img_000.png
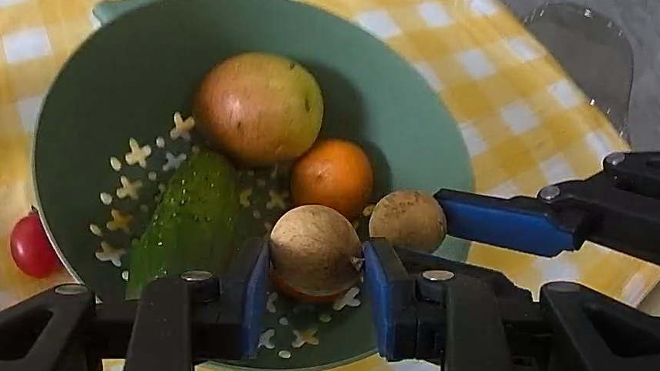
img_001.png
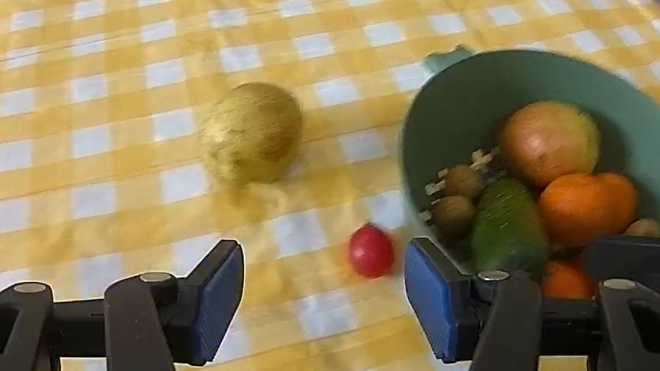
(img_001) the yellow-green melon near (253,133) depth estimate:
33.3 centimetres
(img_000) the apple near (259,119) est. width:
6.6 centimetres
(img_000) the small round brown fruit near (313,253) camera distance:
14.5 centimetres
